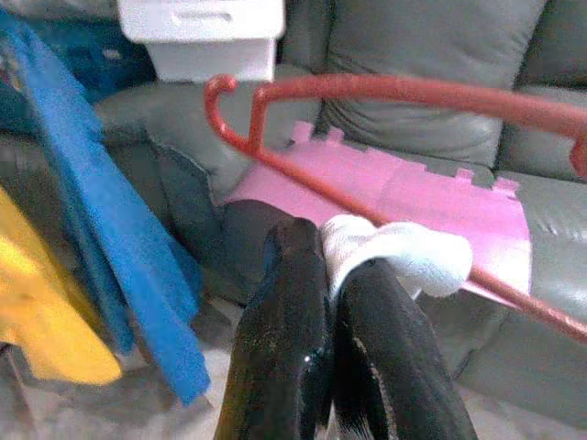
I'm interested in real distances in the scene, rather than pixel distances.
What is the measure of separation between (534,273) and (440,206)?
8.15 inches

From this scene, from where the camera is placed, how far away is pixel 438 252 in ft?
0.262

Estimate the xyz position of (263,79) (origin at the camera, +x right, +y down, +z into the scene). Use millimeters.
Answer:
(-77, -344, 920)

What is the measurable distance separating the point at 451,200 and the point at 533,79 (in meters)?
0.441

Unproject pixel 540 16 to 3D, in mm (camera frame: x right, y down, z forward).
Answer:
(587, -480, 882)

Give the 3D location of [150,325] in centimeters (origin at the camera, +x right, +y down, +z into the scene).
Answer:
(-23.3, 17.5, 60.2)

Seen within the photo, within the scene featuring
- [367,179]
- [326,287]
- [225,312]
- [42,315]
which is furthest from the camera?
[225,312]

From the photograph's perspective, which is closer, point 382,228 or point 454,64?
point 382,228

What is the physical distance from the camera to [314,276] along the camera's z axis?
0.070 metres

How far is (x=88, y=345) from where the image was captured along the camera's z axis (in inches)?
22.55

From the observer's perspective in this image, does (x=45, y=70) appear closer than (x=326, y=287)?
No

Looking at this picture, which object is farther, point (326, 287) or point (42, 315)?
point (42, 315)

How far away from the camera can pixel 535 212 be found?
2.526ft

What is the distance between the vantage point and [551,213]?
771mm

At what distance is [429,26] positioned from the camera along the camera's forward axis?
0.898m

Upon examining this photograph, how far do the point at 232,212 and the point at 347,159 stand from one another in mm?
311

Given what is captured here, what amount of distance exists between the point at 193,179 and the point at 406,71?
60.6 cm

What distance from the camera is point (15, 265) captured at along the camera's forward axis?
461 millimetres

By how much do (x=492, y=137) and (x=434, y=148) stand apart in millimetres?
153

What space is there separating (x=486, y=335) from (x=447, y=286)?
0.654 m

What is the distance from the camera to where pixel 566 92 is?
898 mm

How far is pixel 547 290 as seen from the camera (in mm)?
593

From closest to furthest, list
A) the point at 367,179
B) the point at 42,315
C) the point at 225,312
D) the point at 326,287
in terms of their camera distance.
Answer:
the point at 326,287 → the point at 42,315 → the point at 367,179 → the point at 225,312
